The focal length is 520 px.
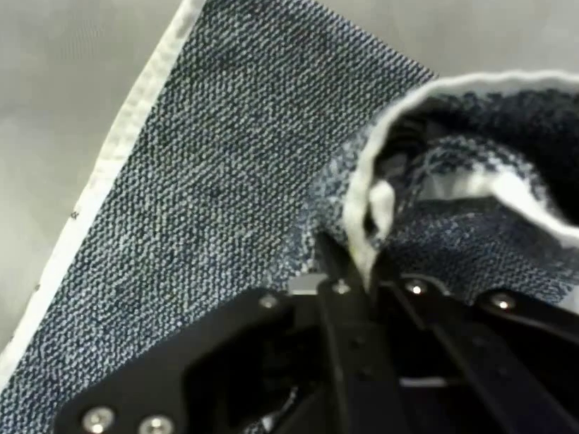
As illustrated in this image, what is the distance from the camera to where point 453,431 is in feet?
0.286

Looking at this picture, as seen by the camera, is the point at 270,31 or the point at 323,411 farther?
the point at 270,31

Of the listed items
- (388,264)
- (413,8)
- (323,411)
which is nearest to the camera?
(323,411)

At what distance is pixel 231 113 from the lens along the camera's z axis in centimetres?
24.8

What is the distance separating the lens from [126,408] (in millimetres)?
86

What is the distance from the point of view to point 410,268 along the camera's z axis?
24.0cm

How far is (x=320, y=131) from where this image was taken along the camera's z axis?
0.831 feet

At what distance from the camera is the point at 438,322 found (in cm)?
10.9

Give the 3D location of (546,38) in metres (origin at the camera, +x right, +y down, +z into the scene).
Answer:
(0.138, -0.096, 0.286)

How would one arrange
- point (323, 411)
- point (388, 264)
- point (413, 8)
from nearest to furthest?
point (323, 411)
point (388, 264)
point (413, 8)

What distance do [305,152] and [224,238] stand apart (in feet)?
0.190

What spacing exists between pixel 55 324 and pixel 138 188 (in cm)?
7.5

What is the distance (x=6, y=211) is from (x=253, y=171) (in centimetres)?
12.0

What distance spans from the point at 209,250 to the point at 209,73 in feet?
0.280

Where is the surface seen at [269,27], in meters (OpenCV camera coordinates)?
(-0.010, -0.091, 0.245)

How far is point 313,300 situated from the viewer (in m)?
0.132

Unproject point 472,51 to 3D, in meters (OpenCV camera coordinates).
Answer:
(0.096, -0.088, 0.279)

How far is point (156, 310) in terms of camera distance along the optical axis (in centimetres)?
24.9

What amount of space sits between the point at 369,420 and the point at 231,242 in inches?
7.15

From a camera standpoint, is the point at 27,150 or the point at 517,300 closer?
the point at 517,300

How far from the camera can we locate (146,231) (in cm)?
24.6

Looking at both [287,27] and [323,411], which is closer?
[323,411]

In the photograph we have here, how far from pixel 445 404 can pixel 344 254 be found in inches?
2.55
